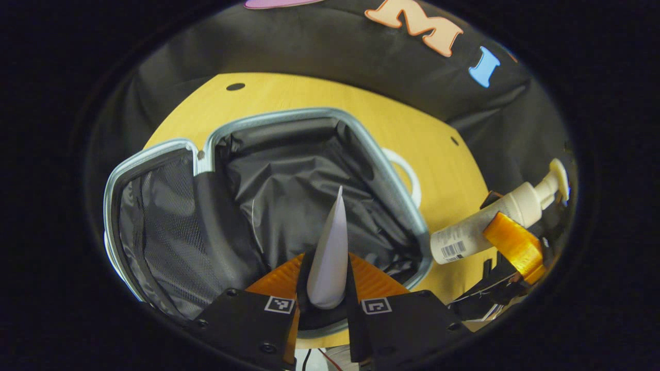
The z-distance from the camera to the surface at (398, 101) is 0.503 meters.
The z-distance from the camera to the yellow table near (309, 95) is 0.372 meters.
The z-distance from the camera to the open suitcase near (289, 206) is 0.215 meters.
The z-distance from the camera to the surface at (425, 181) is 0.346 meters.
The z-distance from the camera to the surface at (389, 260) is 0.208 meters.
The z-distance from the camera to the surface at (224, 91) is 0.299 meters.
